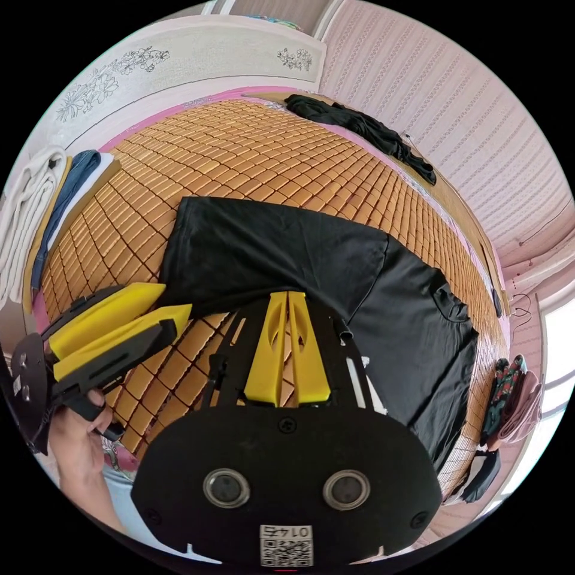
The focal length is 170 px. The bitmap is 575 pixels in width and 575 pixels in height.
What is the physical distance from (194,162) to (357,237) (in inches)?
11.20

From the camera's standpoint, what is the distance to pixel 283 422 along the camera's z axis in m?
0.04

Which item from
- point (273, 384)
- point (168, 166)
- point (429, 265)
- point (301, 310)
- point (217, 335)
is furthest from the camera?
point (429, 265)

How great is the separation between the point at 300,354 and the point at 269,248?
5.15 inches

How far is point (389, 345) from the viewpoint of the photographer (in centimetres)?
18.0

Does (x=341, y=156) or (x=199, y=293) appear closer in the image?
(x=199, y=293)

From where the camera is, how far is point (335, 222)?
0.21 metres

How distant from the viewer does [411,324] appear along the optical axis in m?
0.20

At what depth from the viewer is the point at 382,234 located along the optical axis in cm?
22.3

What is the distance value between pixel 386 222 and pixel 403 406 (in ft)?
0.95

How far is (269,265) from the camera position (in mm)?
170

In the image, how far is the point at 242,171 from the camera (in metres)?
0.21

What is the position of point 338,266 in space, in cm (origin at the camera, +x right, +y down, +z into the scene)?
(5.8, -3.3, 19.1)

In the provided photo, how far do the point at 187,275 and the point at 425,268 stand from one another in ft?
1.17

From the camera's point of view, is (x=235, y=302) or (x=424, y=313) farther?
(x=424, y=313)

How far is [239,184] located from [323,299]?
7.60 inches

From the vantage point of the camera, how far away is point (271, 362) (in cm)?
7.1

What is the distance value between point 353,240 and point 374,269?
47mm

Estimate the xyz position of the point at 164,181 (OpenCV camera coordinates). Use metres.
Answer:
(-0.188, -0.171, 0.179)

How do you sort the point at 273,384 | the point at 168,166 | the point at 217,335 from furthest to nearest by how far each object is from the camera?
the point at 168,166 > the point at 217,335 > the point at 273,384

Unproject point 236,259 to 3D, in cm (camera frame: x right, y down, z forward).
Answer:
(-5.3, -3.5, 16.5)

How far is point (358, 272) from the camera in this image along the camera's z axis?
0.640 feet

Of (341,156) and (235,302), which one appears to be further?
(341,156)
